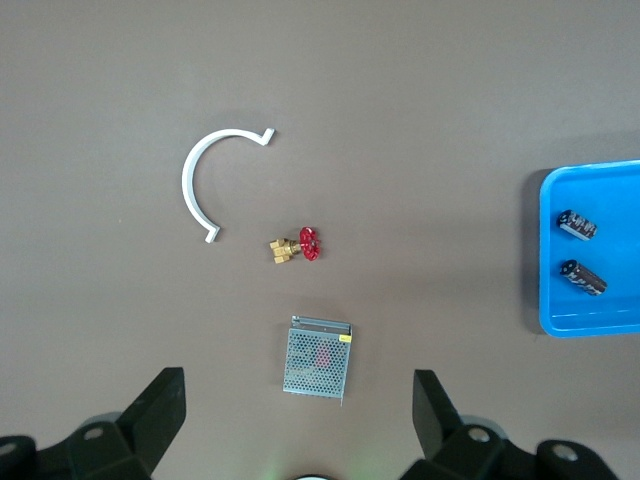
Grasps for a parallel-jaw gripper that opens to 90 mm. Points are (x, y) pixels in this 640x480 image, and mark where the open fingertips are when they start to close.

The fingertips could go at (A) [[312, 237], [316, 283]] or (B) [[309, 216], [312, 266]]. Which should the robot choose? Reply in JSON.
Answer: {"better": "B", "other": "finger_hits_object"}

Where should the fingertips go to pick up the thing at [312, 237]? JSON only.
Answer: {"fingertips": [[296, 243], [323, 240]]}

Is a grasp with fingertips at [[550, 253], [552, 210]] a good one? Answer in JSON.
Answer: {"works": false, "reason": "slips"}

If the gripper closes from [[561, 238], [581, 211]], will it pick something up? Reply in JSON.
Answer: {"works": true}

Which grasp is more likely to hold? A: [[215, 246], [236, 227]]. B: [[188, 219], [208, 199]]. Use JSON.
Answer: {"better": "B", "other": "slips"}

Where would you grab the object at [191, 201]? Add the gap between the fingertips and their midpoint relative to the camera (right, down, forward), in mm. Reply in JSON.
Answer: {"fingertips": [[186, 153], [203, 164]], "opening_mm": 31, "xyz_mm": [-198, -132, 599]}

